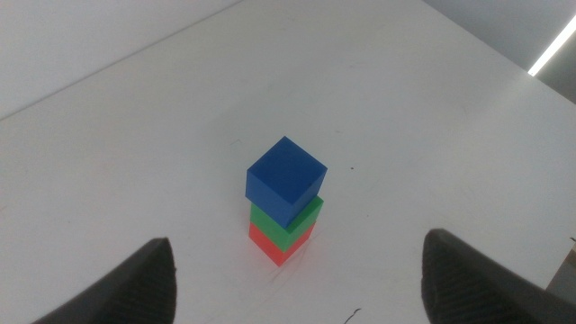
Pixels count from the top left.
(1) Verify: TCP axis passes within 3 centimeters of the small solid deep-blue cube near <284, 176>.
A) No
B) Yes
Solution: A
